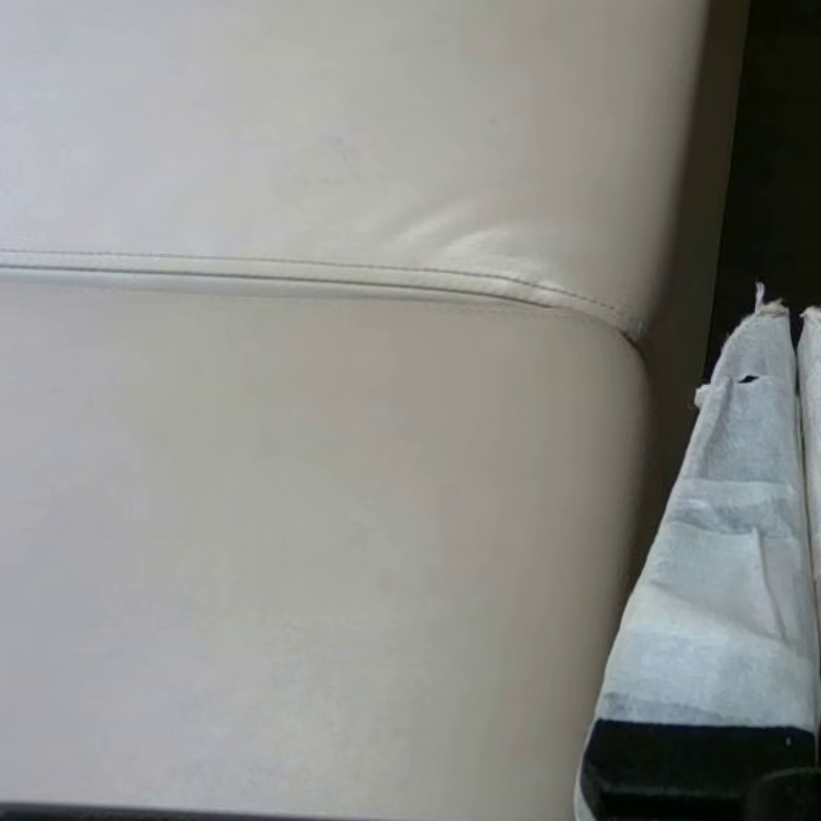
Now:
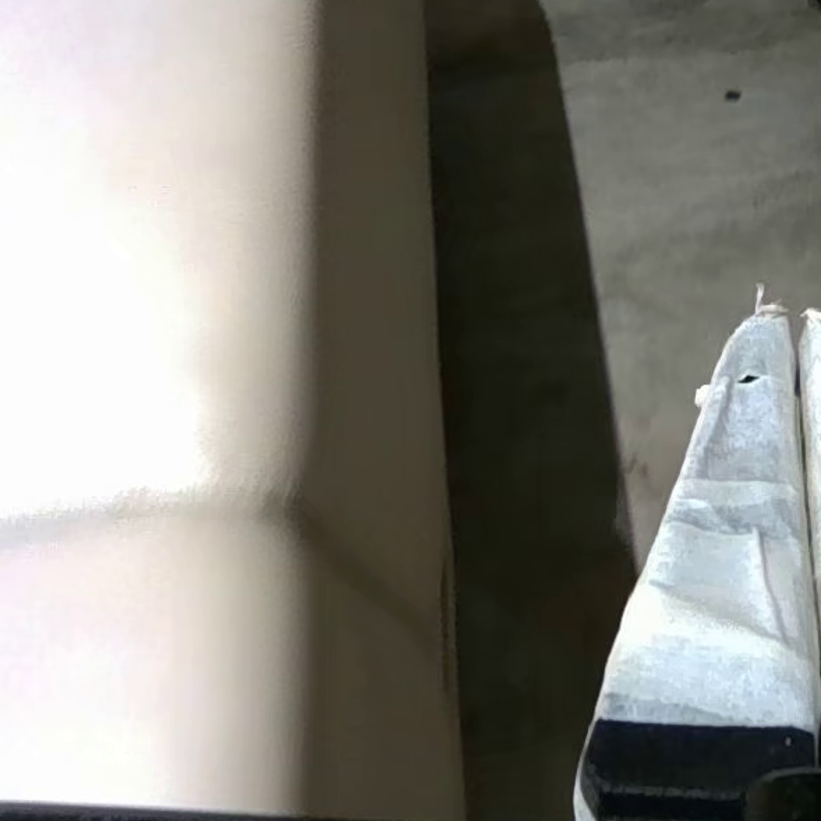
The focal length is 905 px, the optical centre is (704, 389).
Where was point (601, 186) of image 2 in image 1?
out of view
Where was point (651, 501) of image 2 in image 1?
out of view
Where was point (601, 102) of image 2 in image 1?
out of view
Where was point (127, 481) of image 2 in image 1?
[521, 280]
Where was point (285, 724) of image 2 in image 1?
[622, 515]
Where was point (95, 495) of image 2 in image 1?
[494, 285]
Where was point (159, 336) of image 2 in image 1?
[561, 167]
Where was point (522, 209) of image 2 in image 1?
[789, 162]
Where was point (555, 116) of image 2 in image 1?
out of view
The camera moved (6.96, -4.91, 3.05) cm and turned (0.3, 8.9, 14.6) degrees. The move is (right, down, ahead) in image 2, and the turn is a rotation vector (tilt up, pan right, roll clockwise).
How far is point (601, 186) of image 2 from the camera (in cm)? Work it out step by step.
In image 1: out of view, so can't triangulate
Estimated depth ≈ 98.7 cm
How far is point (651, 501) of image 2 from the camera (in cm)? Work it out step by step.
In image 1: out of view, so can't triangulate
Estimated depth ≈ 79.2 cm
